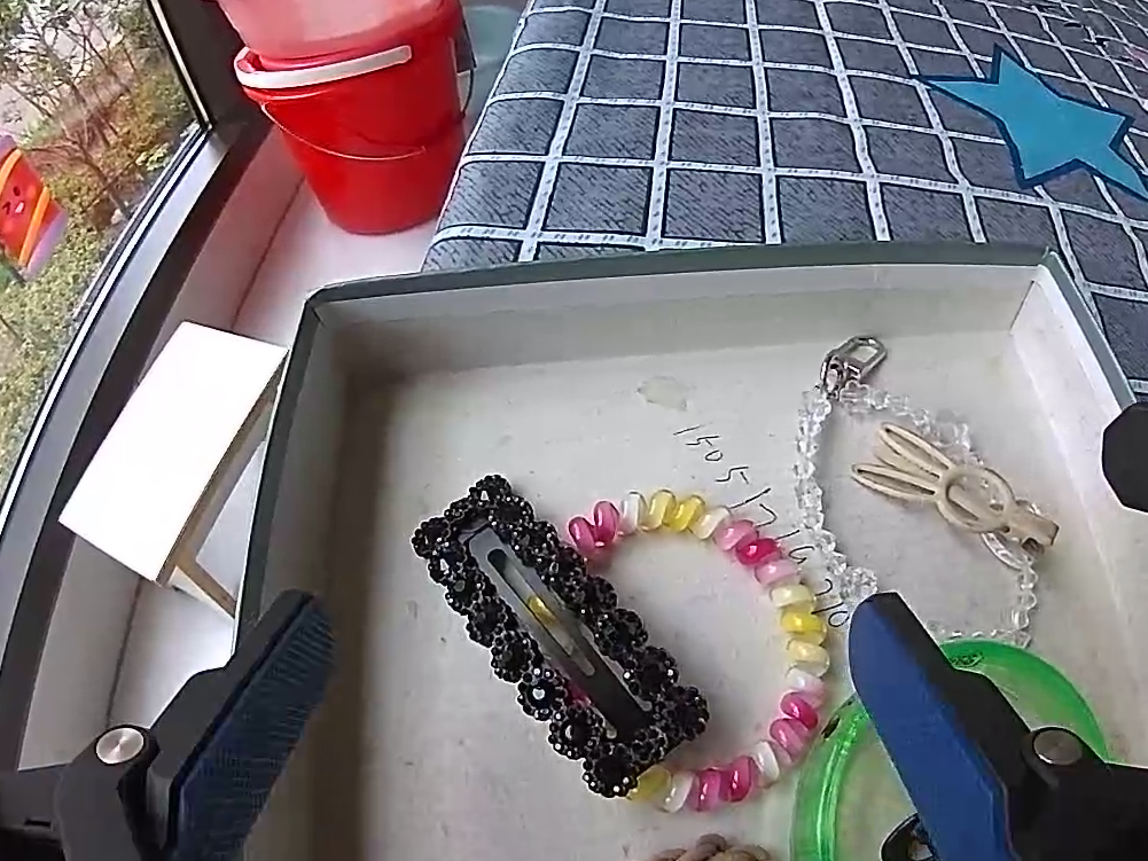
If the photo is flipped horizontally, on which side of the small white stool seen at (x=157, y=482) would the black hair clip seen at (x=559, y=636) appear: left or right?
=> left
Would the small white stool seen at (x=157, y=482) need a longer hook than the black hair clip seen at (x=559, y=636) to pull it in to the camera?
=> yes
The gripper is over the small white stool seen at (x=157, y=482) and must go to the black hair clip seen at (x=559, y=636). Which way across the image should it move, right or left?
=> right
